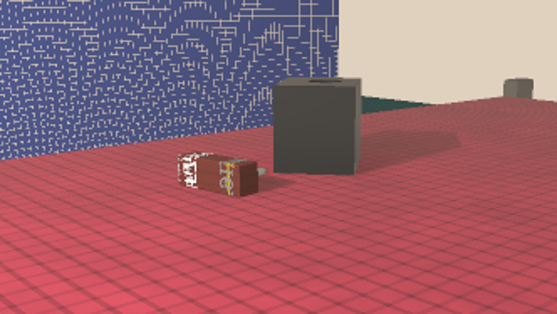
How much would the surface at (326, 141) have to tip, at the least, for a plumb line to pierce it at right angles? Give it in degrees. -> 90 degrees
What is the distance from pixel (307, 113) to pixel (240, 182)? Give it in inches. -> 3 in
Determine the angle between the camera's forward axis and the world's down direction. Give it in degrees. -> 79 degrees
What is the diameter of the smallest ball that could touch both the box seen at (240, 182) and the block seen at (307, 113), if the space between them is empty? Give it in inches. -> 2 in
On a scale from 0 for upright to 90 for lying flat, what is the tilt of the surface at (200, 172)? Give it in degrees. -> 0 degrees
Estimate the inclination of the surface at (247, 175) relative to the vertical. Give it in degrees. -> 0 degrees
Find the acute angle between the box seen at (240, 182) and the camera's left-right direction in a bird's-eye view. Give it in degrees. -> 40 degrees
